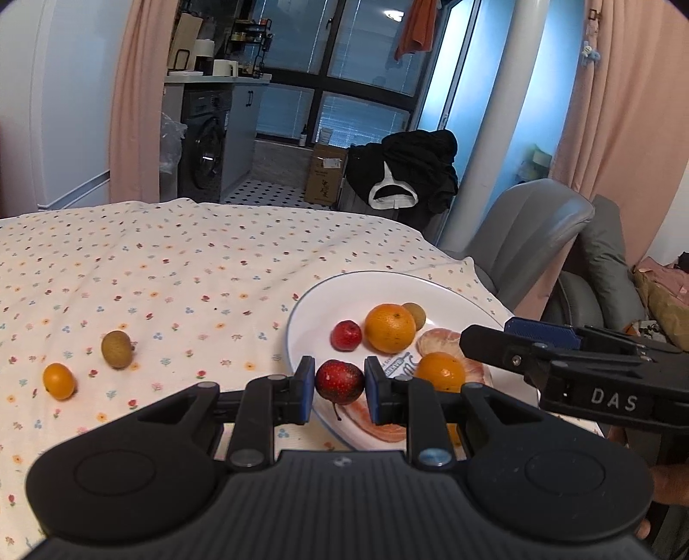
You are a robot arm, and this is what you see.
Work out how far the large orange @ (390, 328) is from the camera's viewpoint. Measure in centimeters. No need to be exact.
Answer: It's about 25 cm away.
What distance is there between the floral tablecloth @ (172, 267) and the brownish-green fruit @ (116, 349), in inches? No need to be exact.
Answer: My estimate is 5 in.
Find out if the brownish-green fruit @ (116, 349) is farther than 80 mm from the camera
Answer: Yes
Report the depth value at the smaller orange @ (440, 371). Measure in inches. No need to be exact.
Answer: The smaller orange @ (440, 371) sits about 9 in away.
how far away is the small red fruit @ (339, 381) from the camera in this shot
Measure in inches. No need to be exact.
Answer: 5 in, roughly.
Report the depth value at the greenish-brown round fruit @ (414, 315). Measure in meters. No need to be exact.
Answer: The greenish-brown round fruit @ (414, 315) sits about 0.28 m away.
